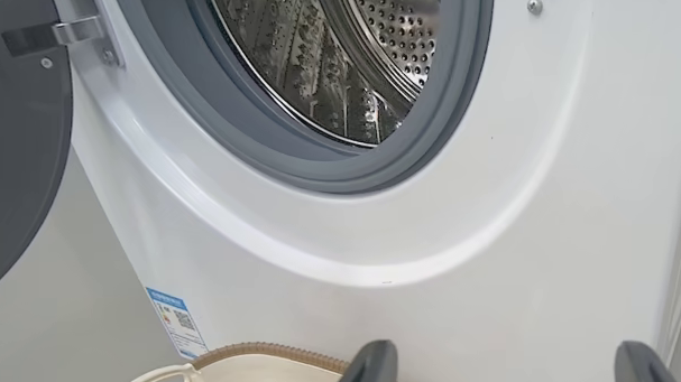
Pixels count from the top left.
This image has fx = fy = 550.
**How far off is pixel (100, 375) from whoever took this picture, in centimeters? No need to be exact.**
76 cm

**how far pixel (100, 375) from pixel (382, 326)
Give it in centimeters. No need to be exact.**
45 cm

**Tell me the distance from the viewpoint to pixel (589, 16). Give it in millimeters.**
274 mm

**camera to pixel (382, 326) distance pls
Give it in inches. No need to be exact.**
18 in

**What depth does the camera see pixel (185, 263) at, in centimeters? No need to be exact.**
61 cm

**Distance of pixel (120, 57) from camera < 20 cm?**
no

